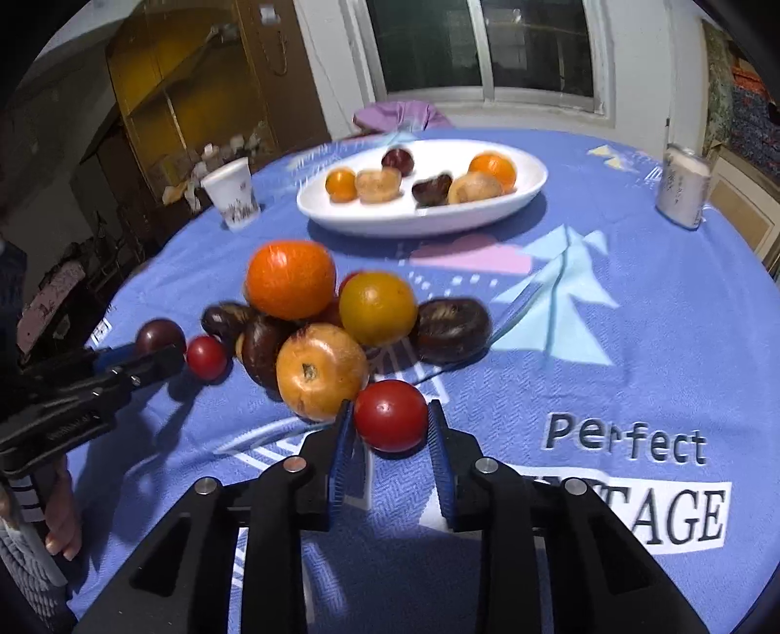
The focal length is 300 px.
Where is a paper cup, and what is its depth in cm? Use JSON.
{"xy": [228, 186], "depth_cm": 31.2}
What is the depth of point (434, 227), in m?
0.21
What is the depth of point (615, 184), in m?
0.28
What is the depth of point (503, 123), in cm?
103.7
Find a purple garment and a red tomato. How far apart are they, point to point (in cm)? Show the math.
Purple garment: at (388, 115), depth ~ 94.8 cm
Red tomato: at (391, 412), depth ~ 11.2 cm
Gap across the image ~ 87.9 cm
Depth gap = 94.8 - 11.2 = 83.6 cm
Distance = sqrt(gap across the image**2 + depth gap**2) = sqrt(87.9**2 + 83.6**2) = 121.3 cm
